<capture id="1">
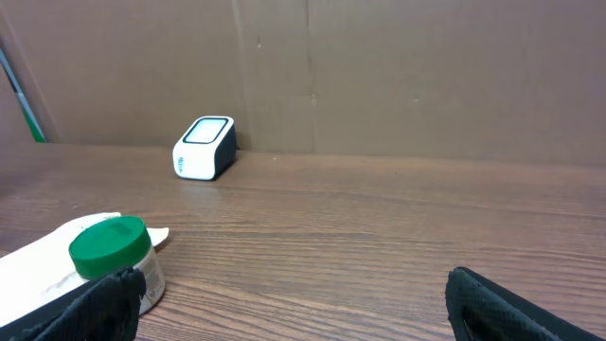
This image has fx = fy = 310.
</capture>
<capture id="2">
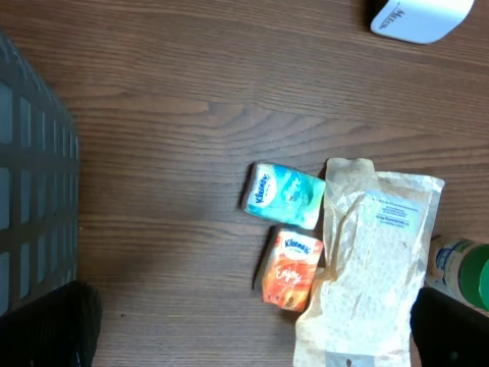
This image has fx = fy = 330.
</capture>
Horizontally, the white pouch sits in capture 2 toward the right.
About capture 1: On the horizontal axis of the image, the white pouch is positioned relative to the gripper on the left.
